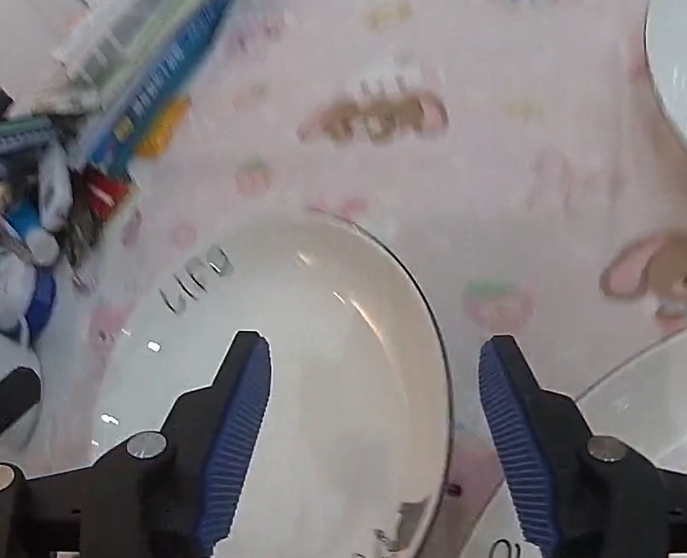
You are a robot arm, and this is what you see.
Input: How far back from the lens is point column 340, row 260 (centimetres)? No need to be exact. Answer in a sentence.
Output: The camera sees point column 340, row 260 at a depth of 25cm.
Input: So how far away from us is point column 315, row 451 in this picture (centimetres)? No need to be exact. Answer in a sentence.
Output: The camera sees point column 315, row 451 at a depth of 23cm.
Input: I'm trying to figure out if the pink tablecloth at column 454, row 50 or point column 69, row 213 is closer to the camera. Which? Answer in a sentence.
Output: Between the pink tablecloth at column 454, row 50 and point column 69, row 213, the one more in the foreground is the pink tablecloth at column 454, row 50.
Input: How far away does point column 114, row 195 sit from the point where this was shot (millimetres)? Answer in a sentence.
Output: In this image, the depth of point column 114, row 195 is roughly 413mm.
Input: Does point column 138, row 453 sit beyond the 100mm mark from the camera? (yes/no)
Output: no
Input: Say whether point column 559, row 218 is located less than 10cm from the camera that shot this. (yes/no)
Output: no
